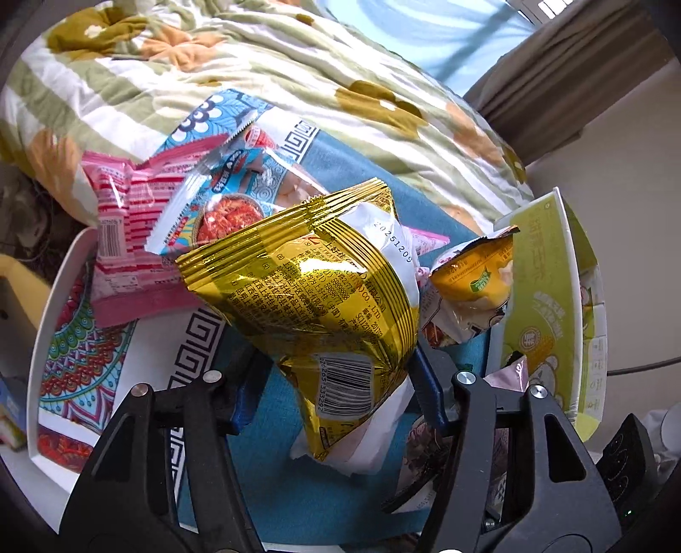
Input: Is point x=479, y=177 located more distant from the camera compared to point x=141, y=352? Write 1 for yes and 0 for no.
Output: 1
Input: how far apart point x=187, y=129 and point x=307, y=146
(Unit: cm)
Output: About 12.4cm
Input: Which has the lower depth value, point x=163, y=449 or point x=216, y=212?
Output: Point x=163, y=449
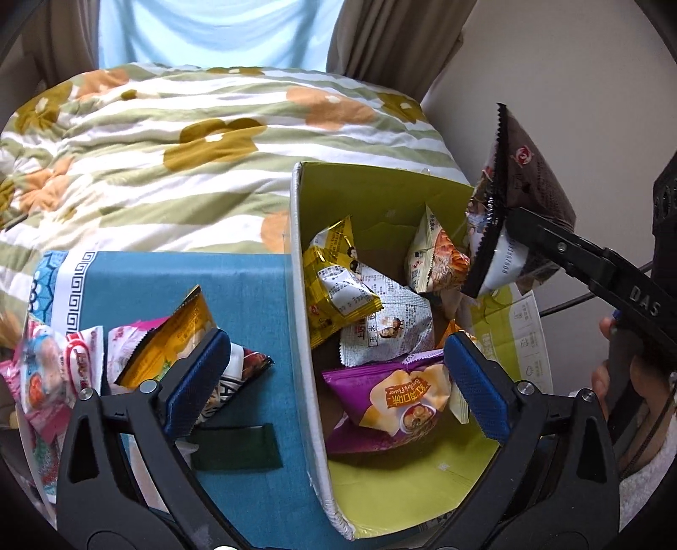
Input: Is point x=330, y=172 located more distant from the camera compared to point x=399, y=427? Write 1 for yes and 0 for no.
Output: 1
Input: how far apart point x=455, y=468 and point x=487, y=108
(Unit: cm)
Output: About 108.1cm
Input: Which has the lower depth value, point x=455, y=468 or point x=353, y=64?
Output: Point x=455, y=468
